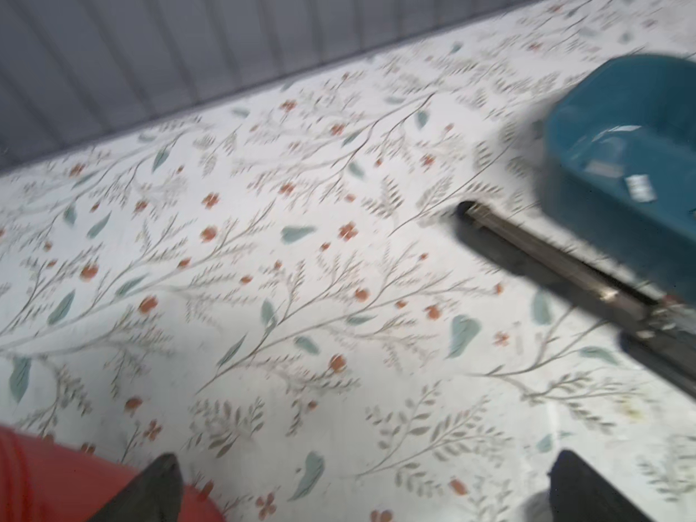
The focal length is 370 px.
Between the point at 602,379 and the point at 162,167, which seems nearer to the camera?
the point at 602,379

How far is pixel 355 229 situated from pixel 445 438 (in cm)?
16.9

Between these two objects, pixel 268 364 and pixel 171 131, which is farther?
pixel 171 131

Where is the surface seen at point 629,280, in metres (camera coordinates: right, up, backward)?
(0.207, -0.013, -0.264)

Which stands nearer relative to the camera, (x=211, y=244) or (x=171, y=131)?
(x=211, y=244)

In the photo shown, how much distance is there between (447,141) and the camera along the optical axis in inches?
14.47

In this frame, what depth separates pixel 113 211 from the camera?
0.38 m

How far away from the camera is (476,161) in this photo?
349 millimetres

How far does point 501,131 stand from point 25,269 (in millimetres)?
462

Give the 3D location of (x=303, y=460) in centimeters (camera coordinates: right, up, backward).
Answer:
(-2.7, -11.5, -23.3)

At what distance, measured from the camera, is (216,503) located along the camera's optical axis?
0.746 ft

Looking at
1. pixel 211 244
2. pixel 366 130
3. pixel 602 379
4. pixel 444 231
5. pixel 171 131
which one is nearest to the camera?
pixel 602 379

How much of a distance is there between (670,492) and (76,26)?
1.991 feet

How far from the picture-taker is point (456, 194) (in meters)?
0.33

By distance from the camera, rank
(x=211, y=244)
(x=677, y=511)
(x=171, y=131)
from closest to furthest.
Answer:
(x=677, y=511) < (x=211, y=244) < (x=171, y=131)

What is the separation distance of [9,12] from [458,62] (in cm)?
46.2

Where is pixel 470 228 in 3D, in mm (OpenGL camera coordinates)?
(94, 23, -282)

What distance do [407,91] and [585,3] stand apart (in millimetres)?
284

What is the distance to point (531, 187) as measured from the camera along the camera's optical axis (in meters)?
0.32

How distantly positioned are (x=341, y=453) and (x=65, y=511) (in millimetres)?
144

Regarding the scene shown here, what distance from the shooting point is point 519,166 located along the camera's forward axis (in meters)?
0.34

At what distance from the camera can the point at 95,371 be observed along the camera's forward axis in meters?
0.29

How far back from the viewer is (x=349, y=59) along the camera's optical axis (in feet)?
1.68
